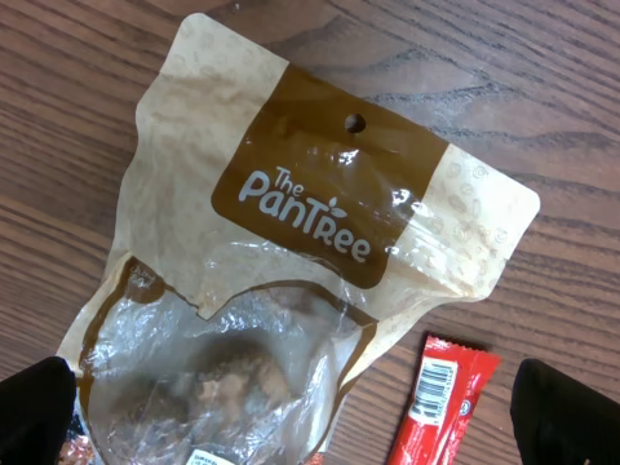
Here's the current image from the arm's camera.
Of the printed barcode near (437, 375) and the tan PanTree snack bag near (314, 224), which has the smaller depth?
Looks like the tan PanTree snack bag.
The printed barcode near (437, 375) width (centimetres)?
It measures about 1.5 centimeters.
